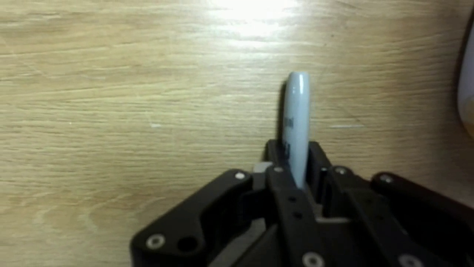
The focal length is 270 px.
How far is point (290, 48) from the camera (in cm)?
17.3
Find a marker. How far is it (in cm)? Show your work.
Pixel: (296, 111)
Edge pixels: (282, 129), (308, 130)
Size in the image = sqrt((308 - 282)**2 + (130 - 129)**2) = 26 px
True size ~ 1.5 cm
Distance = focal length * true size / size in the image = 270 * 1.5 / 26 = 15.6 cm
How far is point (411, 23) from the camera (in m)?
0.17
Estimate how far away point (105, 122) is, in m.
0.17
